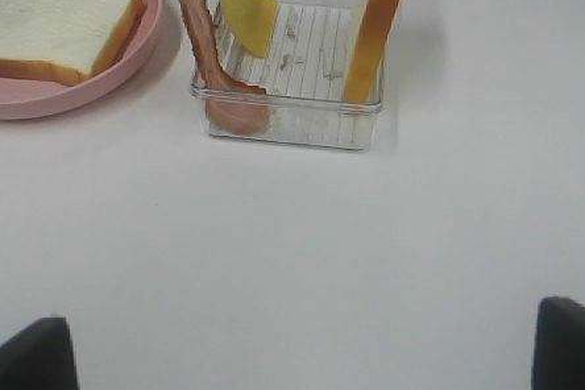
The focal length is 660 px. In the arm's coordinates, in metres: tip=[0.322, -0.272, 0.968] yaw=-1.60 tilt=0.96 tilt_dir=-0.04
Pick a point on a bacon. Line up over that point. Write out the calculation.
Bacon: pixel (244, 119)
Where the gripper would land: below the image
Error right in the image ≈ -0.025 m
Error up in the image ≈ 0.256 m
Image right, in the arm's axes = (cos(yaw), sin(yaw)) = (cos(-1.60), sin(-1.60)) = (-0.029, -1.000)
Image up, in the arm's axes = (-sin(yaw), cos(yaw)) = (1.000, -0.029)
Move = error right × image right + error up × image up = -0.025 × (-0.029, -1.000) + 0.256 × (1.000, -0.029) = (0.257, 0.018) m
Goal = tip + move = (0.322, -0.272) + (0.257, 0.018) = (0.579, -0.254) m
Distance to move = √(0.257² + 0.018²) = 0.258 m
Lined up before moving (within 0.02 m)? 0.258 ≥ 0.02, so no
